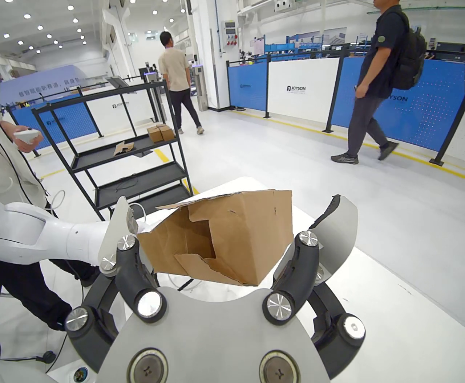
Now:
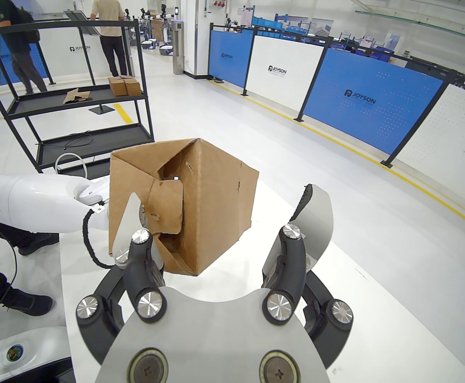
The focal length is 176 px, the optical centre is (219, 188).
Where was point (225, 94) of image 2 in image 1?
[248, 120]
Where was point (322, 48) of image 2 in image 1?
[337, 58]
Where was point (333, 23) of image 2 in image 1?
[347, 29]
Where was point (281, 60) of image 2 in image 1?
[299, 78]
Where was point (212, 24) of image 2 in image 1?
[228, 61]
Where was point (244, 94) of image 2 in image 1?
[266, 116]
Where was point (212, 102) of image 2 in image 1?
[237, 129]
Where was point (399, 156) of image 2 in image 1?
[450, 152]
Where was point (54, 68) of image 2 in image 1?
[101, 123]
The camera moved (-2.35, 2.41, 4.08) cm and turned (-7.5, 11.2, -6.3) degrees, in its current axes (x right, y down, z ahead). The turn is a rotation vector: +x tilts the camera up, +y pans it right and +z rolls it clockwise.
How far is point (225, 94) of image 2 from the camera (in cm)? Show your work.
In image 1: (248, 120)
Lens distortion: small
Without the rotation = (248, 120) rotated by (7.5, -11.2, 6.3) degrees = (223, 95)
Parallax in x = 223 - 225 = -2 px, too small to triangulate
Estimated depth ~ 337.9 cm
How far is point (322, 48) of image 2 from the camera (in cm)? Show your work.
In image 1: (337, 58)
Lens distortion: too large to triangulate
Estimated depth ~ 217.2 cm
